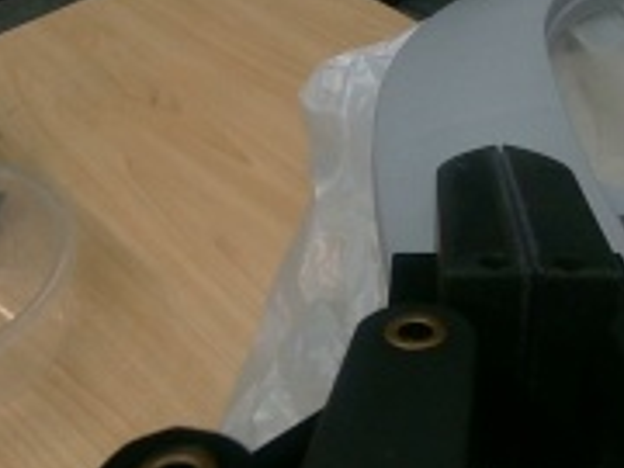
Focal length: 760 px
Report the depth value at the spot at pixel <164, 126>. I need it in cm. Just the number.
50.9
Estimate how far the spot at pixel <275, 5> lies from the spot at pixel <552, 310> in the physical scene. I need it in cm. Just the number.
56.1
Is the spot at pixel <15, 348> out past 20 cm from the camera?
Yep
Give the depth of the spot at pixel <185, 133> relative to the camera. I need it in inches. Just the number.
19.8
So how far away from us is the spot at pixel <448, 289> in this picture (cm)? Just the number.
7.6
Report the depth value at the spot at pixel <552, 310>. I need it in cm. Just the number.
7.4
